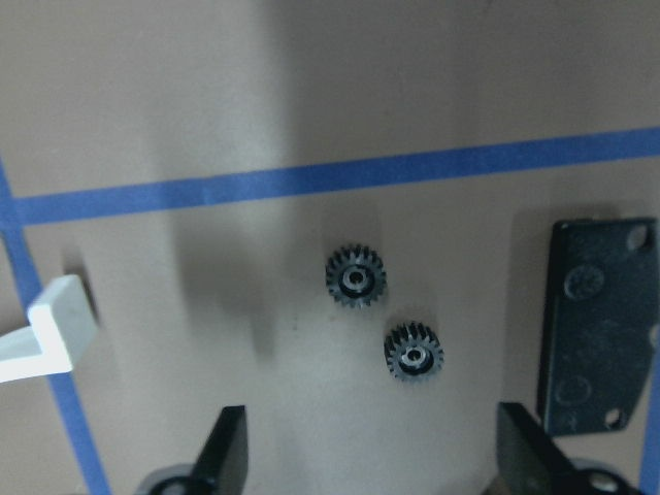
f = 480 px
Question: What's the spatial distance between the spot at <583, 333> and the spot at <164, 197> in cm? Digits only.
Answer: 16

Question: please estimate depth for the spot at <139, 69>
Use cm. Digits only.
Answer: 15

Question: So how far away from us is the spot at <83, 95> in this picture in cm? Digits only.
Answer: 15

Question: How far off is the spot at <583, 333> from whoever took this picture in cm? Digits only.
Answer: 18

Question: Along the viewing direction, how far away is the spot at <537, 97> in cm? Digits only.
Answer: 16

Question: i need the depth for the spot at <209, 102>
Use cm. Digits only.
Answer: 16

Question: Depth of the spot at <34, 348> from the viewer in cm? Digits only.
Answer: 16

